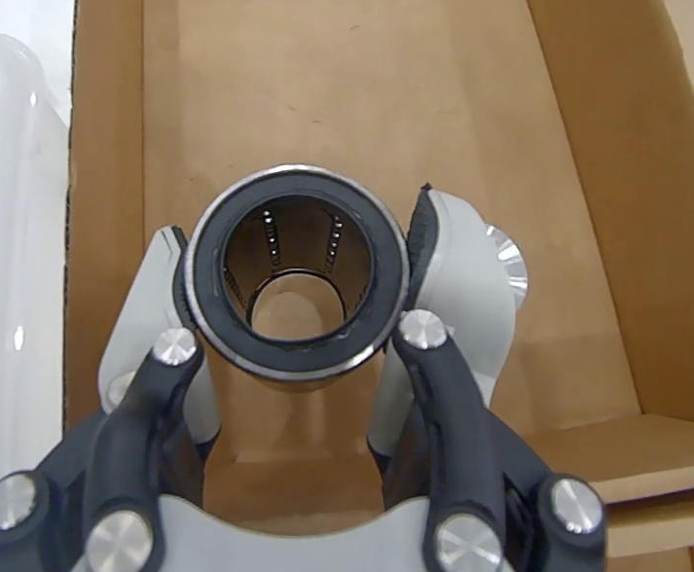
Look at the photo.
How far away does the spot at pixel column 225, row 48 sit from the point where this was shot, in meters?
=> Its depth is about 0.219m.
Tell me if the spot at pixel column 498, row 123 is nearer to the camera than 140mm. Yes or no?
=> No.
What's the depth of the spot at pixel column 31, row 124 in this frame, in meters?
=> I'd estimate 0.112m.
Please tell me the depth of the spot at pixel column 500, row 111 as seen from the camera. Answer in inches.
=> Roughly 8.7in from the viewpoint.
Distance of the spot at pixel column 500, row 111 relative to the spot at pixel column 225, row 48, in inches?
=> About 5.6in apart.
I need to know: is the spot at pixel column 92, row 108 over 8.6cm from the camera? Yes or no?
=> Yes.
